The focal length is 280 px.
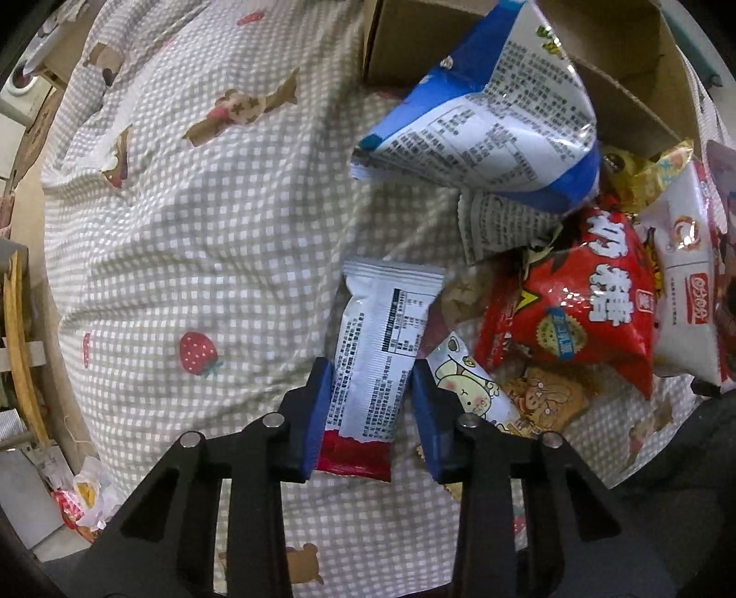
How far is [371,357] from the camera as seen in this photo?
0.116 metres

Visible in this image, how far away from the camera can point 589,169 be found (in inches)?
2.75

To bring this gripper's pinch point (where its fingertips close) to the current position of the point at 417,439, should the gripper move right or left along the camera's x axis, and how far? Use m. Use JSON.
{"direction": "right", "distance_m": 0.024}

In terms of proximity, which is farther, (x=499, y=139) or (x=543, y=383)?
(x=543, y=383)

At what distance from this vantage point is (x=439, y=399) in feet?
0.299

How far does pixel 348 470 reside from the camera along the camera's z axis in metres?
0.111

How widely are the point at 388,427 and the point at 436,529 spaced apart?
0.079 metres

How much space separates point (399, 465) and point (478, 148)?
14.2cm

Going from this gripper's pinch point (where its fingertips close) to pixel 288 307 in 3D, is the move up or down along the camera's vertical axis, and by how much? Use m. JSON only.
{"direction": "up", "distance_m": 0.029}

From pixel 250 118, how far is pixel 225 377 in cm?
14.6

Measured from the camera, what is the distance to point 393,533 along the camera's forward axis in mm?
113

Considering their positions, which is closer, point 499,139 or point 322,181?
point 499,139

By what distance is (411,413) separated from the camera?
12.8 cm

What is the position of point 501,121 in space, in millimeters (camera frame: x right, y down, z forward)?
(43, -56, 72)

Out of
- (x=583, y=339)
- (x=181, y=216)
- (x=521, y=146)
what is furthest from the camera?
(x=181, y=216)

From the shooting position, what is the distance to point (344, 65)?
0.129 metres

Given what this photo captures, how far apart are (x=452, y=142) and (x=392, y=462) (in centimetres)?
14.0

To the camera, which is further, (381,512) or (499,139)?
(381,512)

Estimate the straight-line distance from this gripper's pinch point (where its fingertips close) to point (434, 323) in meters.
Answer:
0.038

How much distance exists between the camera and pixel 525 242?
0.111 m

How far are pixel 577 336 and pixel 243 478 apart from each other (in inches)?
4.93

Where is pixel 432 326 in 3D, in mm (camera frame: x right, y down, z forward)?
(30, 15, 132)

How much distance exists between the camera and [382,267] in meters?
0.121

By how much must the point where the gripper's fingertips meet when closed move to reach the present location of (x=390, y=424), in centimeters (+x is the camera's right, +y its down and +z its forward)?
(0.9, 2.1, -1.7)

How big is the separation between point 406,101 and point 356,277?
2.92 inches

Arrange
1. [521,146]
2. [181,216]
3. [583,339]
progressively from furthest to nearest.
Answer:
[181,216], [583,339], [521,146]

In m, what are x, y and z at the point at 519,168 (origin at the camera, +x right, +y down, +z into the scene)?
(0.047, -0.040, 0.074)
